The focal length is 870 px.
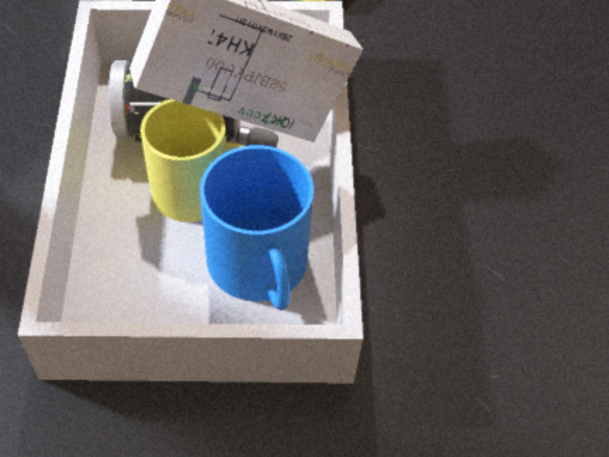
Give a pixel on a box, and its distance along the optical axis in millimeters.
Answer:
[242, 56], 732 millimeters

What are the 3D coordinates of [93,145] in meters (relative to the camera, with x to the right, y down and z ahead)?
(-0.208, -0.082, 0.849)

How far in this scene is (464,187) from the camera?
2.757ft

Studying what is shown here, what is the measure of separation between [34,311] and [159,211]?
18.5cm

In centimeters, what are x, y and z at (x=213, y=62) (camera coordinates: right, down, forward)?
(-7.6, -13.8, 72.8)

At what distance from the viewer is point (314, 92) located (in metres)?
0.771

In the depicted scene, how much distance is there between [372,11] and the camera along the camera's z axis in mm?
983

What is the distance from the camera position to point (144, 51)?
72.0cm

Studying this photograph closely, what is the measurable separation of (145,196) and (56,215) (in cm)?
11.4

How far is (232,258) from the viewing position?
0.704m

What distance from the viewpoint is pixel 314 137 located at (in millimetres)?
798

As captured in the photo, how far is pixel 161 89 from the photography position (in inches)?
28.69

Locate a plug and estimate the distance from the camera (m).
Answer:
(256,137), 0.837 m

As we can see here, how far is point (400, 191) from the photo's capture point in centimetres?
83.4
